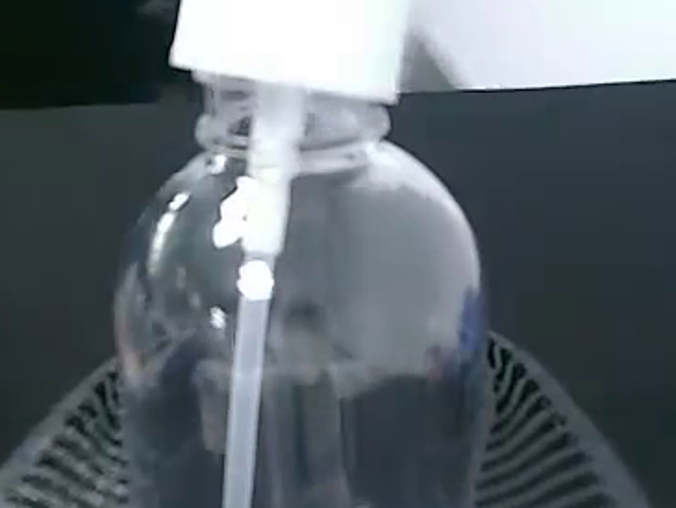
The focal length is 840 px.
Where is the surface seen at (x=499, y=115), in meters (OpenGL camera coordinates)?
(0.089, 0.076, -0.458)

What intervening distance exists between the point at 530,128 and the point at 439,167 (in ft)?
0.216

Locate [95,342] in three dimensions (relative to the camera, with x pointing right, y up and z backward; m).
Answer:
(-0.091, -0.033, -0.321)

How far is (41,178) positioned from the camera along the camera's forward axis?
0.392 m

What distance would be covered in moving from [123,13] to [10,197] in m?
1.357

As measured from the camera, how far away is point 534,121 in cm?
45.5

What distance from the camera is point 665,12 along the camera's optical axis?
2.242 ft

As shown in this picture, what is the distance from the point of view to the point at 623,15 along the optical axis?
0.734 m

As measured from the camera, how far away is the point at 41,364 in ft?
1.022

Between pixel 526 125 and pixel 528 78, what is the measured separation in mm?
479

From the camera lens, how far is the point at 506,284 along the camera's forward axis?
35.6cm

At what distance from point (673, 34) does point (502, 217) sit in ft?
1.270

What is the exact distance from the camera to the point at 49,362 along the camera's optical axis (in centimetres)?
31.2

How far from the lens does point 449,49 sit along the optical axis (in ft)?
3.530

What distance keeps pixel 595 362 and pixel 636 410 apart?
25 mm

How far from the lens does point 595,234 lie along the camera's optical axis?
15.28 inches

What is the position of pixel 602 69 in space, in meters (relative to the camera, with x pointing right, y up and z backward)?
(0.250, 0.174, -0.778)

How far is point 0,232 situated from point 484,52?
0.740 m
